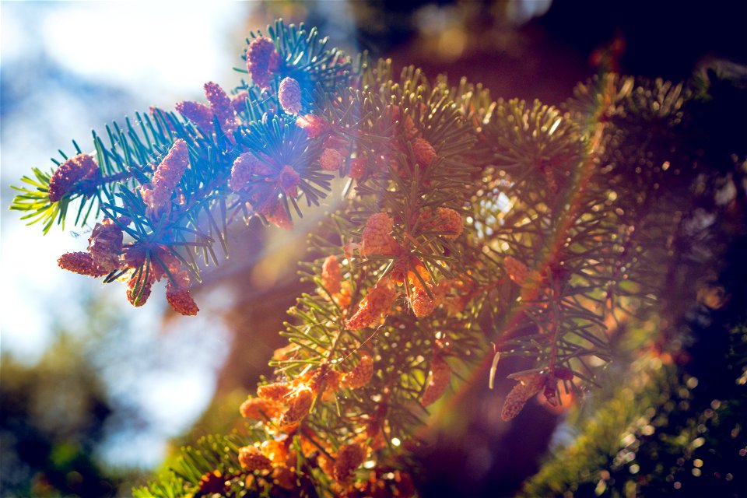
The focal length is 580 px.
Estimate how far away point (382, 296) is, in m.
0.178
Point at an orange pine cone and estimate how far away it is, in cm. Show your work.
Position in the image: (373, 306)
Opposite edges: (349, 329), (391, 288)
Apparent span = √((391 - 349)² + (329 - 288)²) = 59 px
Real span ≈ 1.8 cm
Depth = focal length · real span / apparent span = 580 · 1.8 / 59 = 17.7 cm
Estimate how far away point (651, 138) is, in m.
0.247
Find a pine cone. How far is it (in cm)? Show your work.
Position in the image: (72, 176)
Opposite edges: (49, 193), (93, 160)
Apparent span = √((93 - 49)² + (193 - 160)²) = 55 px
Real span ≈ 1.9 cm
Depth = focal length · real span / apparent span = 580 · 1.9 / 55 = 20.0 cm
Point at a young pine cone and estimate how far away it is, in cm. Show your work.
Position in the image: (166, 180)
Opposite edges: (148, 215), (184, 141)
Apparent span = √((184 - 148)² + (215 - 141)²) = 82 px
Real span ≈ 2.4 cm
Depth = focal length · real span / apparent span = 580 · 2.4 / 82 = 17.0 cm
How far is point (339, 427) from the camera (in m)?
0.220
